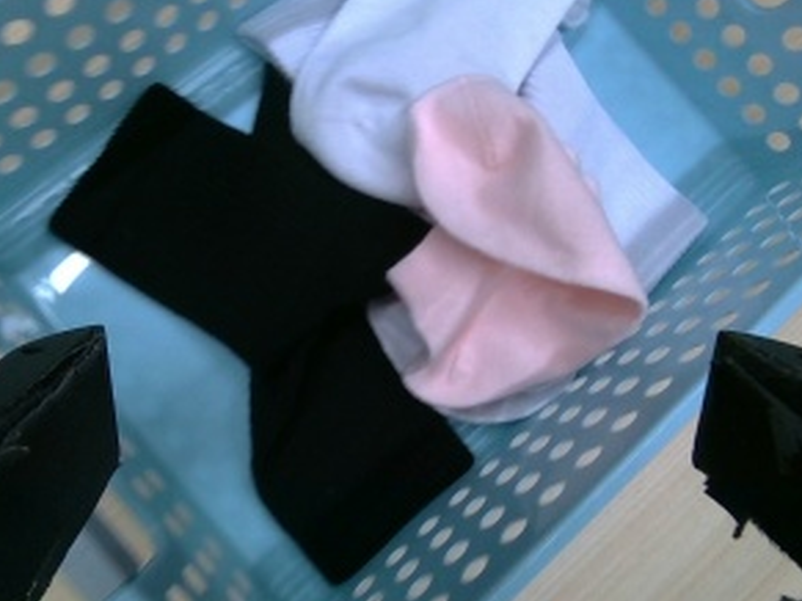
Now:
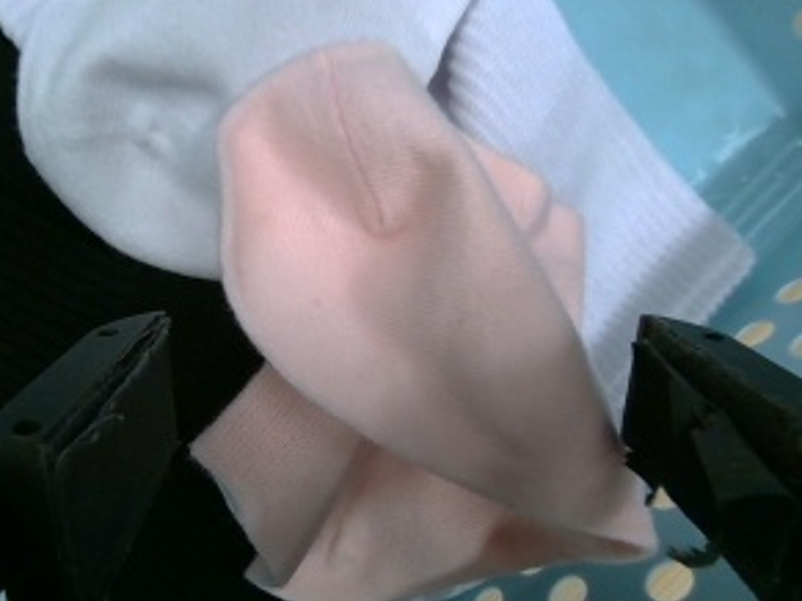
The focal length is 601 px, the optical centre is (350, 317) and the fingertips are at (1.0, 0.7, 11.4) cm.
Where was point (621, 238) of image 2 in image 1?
[624, 206]
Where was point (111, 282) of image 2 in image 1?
[330, 194]
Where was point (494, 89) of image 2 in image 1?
[547, 110]
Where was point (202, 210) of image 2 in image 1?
[387, 160]
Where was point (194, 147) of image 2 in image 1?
[387, 127]
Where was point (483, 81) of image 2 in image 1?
[540, 105]
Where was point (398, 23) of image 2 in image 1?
[496, 72]
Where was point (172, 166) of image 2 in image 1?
[372, 137]
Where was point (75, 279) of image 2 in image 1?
[310, 196]
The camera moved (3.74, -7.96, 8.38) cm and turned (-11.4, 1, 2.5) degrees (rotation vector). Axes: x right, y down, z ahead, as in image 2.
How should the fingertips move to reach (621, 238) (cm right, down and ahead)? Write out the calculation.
Match in image 1: (624, 206)
Lens distortion: small
Corrected for the turn = (624, 206) rotated by (11.4, -1, -2.5) degrees = (620, 65)
Disparity in y = 65 - 238 = -173 px
Pixels from centre = 65 - 317 = -252 px
Depth = (focal length * move down - pixels from centre * move ahead) / disparity = (601 * (-7.96) - (-252) * 8.38) / (-173) = (-4783.96 - (-2111.76)) / (-173) = -2672.2 / (-173) = 15.4 cm
Right of the camera = (x - centre x) * depth / focal length = (621 - 350) * 15.4 / 601 = 6.9 cm
Down from the camera = (y - centre y) * depth / focal length = (238 - 317) * 15.4 / 601 = -2.0 cm
Offset = (right, down, depth) - fingertips = (6.9, -2.0, 15.4) - (1.0, 0.7, 11.4) = (5.9, -2.7, 4.0) cm
Between the fingers? no
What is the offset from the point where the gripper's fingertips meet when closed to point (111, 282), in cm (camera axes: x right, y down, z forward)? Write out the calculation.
Match in image 1: (330, 194)
Lens distortion: small
Corrected for the turn = (330, 194) rotated by (11.4, -1, -2.5) degrees = (309, 64)
Disparity in y = 64 - 282 = -218 px
Pixels from centre = 64 - 317 = -253 px
Depth = (focal length * move down - pixels from centre * move ahead) / disparity = (601 * (-7.96) - (-253) * 8.38) / (-218) = (-4783.96 - (-2120.14)) / (-218) = -2663.82 / (-218) = 12.2 cm
Right of the camera = (x - centre x) * depth / focal length = (111 - 350) * 12.2 / 601 = -4.9 cm
Down from the camera = (y - centre y) * depth / focal length = (282 - 317) * 12.2 / 601 = -0.7 cm
Offset = (right, down, depth) - fingertips = (-4.9, -0.7, 12.2) - (1.0, 0.7, 11.4) = (-5.9, -1.4, 0.8) cm
Between the fingers? no
